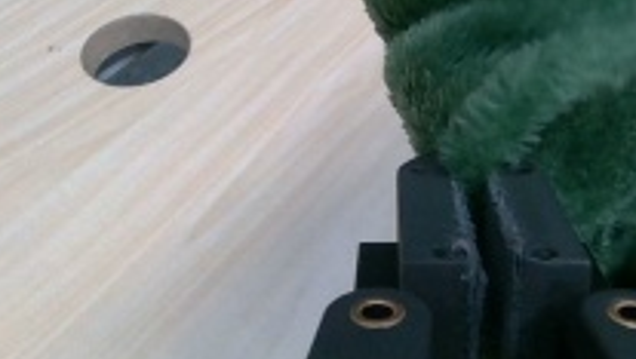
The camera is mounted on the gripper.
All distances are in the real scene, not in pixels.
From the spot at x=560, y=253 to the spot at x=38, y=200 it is 24.4 centimetres.
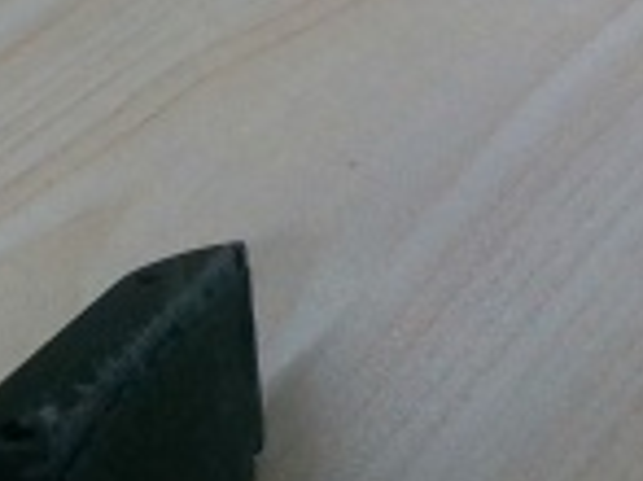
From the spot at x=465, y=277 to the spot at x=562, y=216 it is 1.4 centimetres.
